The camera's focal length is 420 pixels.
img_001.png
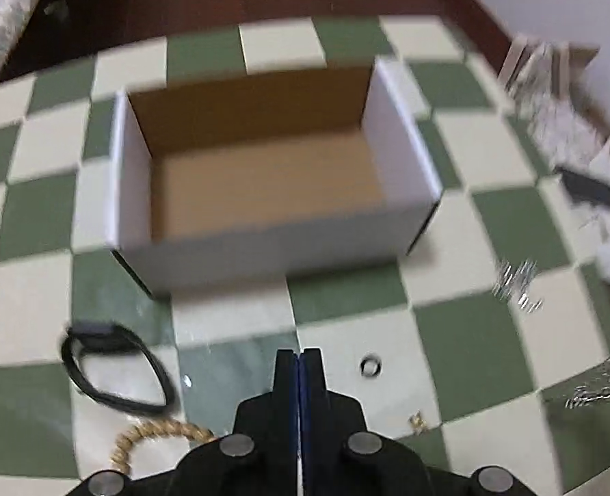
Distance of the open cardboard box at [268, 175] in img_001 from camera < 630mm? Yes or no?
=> yes
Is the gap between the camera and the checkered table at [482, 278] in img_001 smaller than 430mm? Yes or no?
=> yes
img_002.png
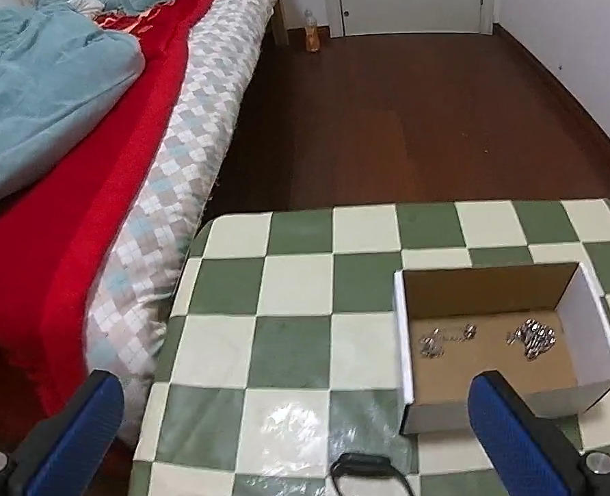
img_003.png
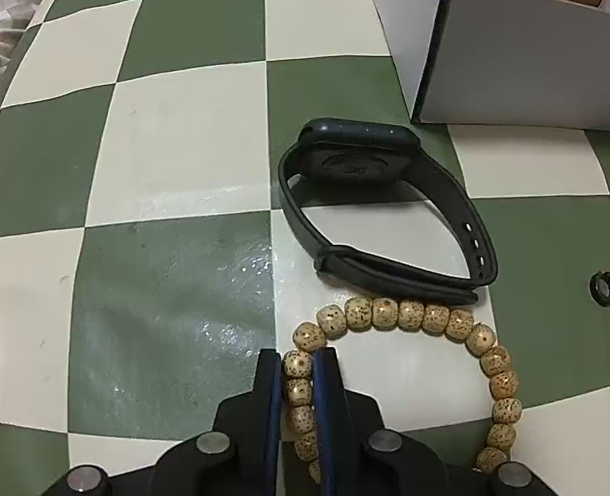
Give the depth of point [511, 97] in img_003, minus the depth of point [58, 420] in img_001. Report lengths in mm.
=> -72mm
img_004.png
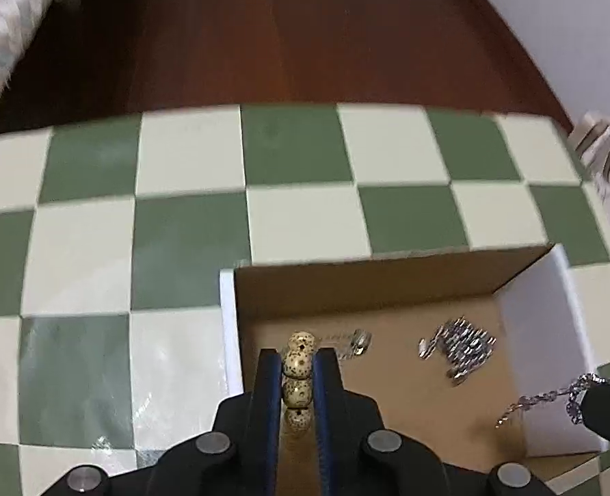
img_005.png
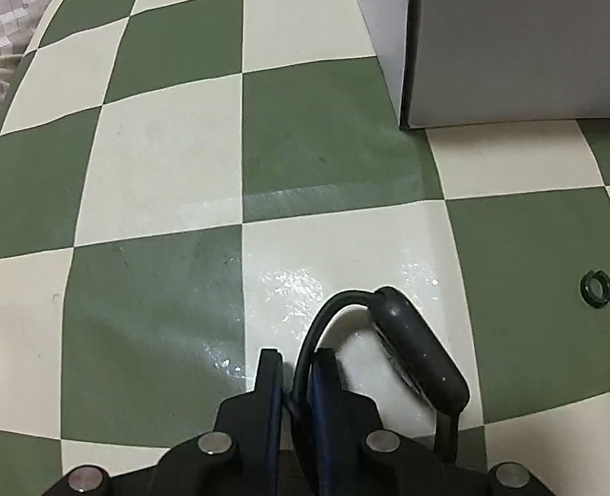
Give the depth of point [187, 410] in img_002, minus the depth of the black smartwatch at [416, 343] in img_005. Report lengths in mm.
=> 248mm
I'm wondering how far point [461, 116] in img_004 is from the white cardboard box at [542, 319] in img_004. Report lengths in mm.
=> 197mm
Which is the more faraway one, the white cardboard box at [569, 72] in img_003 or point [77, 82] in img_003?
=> point [77, 82] in img_003
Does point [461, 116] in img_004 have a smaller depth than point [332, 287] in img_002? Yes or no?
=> yes
